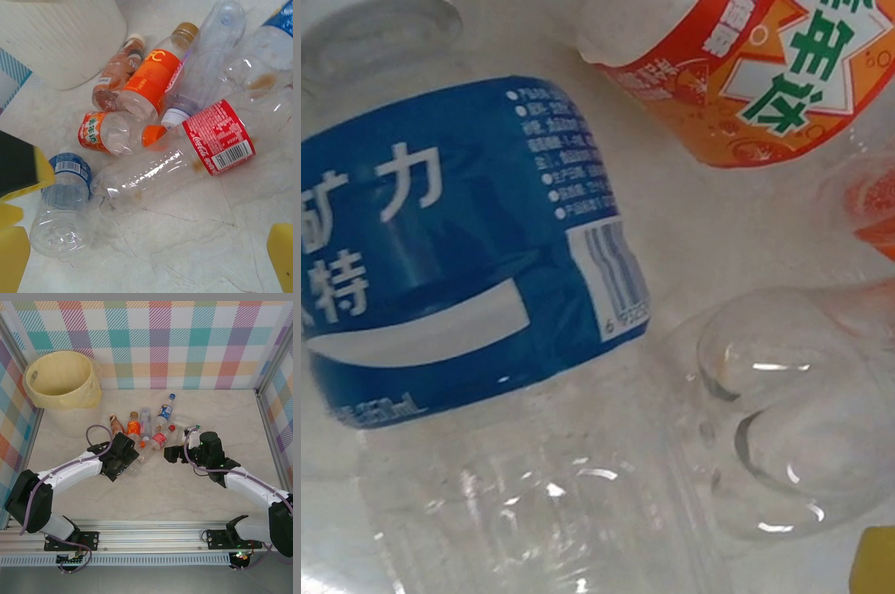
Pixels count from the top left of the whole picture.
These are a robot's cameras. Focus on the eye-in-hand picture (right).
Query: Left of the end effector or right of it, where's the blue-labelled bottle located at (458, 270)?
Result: That's left.
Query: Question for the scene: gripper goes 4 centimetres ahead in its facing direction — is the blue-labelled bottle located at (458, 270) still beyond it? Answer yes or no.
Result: No
